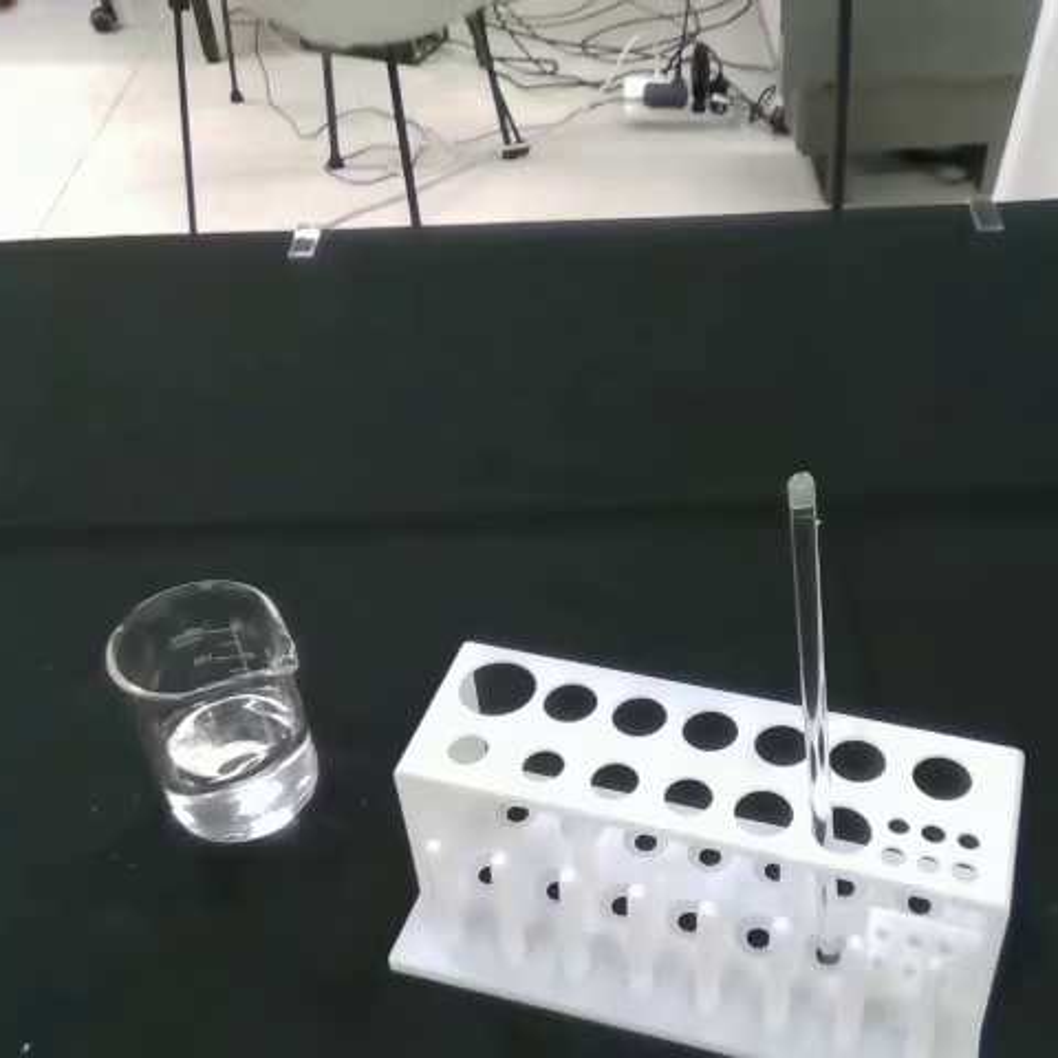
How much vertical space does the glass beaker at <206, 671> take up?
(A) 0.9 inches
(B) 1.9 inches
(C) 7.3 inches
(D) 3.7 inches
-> (D)
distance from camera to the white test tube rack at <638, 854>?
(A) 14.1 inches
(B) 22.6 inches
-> (B)
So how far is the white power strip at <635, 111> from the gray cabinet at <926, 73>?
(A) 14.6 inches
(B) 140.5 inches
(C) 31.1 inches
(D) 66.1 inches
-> (C)
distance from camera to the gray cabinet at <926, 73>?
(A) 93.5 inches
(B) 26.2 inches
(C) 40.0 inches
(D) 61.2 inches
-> (A)
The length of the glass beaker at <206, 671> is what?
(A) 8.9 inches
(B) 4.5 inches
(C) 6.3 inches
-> (B)
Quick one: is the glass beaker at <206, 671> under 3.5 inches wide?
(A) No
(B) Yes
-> (B)
